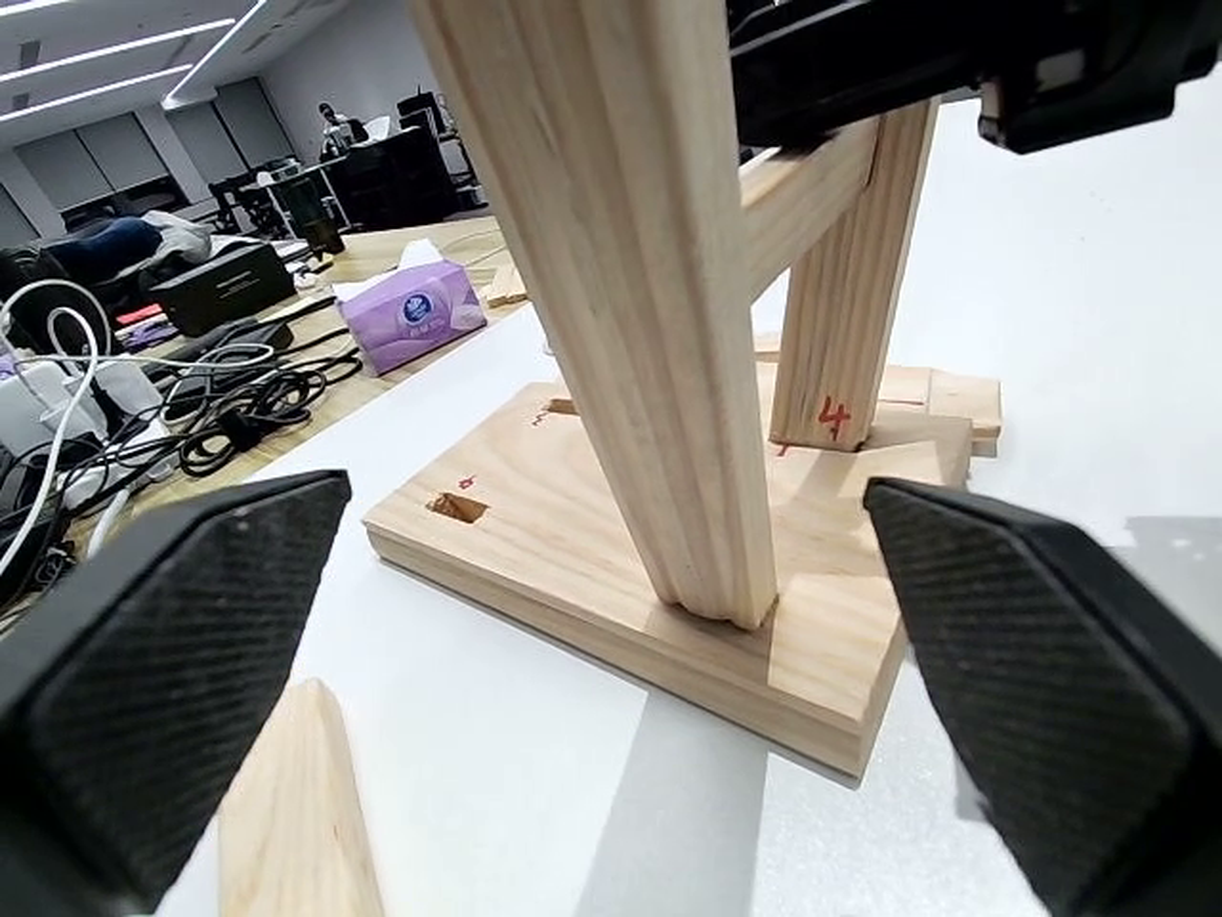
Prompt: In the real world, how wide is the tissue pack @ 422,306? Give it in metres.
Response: Width-wise, the tissue pack @ 422,306 comes in at 0.080 metres.

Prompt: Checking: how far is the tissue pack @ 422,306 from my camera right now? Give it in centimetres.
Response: The tissue pack @ 422,306 lies at roughly 52.6 centimetres from the camera.

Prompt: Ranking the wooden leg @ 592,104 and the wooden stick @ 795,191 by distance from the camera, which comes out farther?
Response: Of the two, the wooden leg @ 592,104 and the wooden stick @ 795,191, the farther is the wooden stick.

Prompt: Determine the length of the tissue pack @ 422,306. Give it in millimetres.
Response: A ruler laid along the tissue pack @ 422,306 would read about 115 millimetres.

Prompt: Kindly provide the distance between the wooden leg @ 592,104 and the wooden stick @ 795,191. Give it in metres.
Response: Going straight from the wooden leg @ 592,104 to the wooden stick @ 795,191 covers 0.064 metres.

